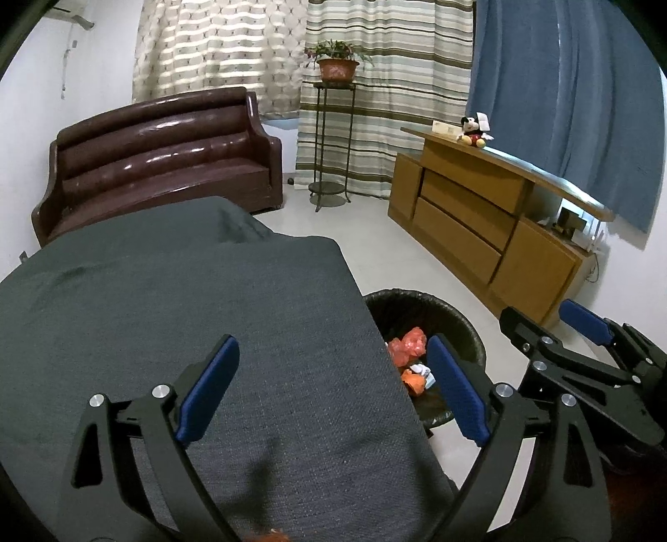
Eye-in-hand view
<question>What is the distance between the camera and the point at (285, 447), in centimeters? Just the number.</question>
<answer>13.9</answer>
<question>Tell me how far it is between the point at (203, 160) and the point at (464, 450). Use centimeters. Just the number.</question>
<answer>226.3</answer>
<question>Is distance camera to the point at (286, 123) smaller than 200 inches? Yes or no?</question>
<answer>Yes</answer>
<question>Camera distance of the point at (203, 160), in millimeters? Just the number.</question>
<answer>1677</answer>
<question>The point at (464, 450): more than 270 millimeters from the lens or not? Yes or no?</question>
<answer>Yes</answer>
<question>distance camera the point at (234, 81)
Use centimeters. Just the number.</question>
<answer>163.3</answer>
